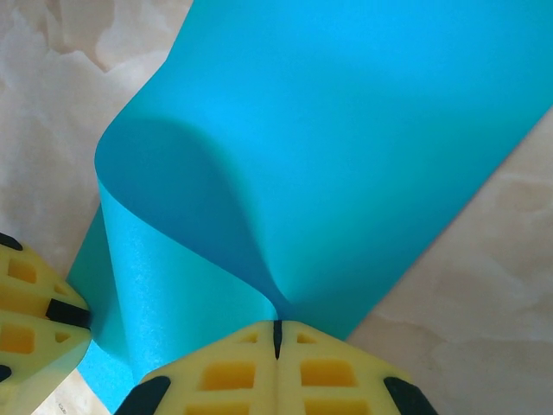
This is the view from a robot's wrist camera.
the sheet at [346, 147] depth: 8.5 cm
3D distance between the sheet at [346, 147] and point [504, 181]: 3.5 cm
farther of point [415, 328] and point [117, 321]: Point [117, 321]
